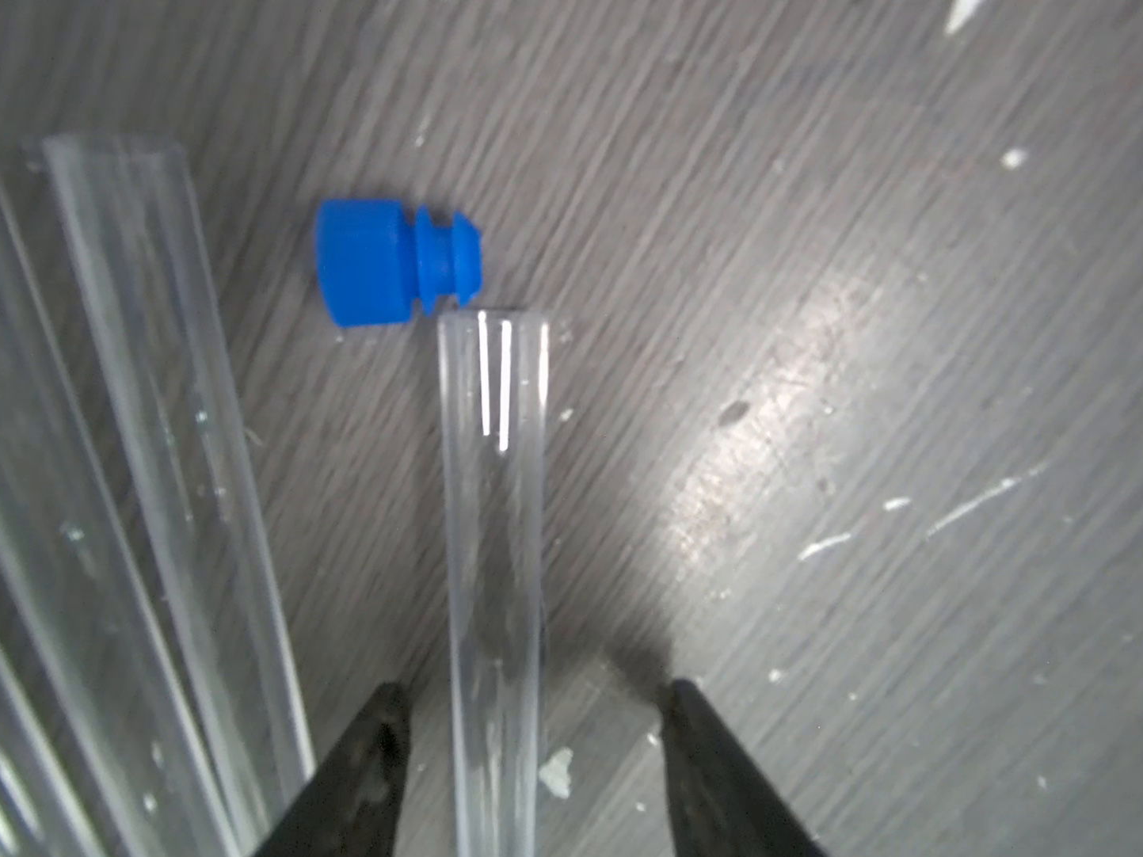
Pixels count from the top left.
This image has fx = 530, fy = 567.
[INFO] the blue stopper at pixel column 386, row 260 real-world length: 0.021 m.
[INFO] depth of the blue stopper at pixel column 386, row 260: 0.068 m.
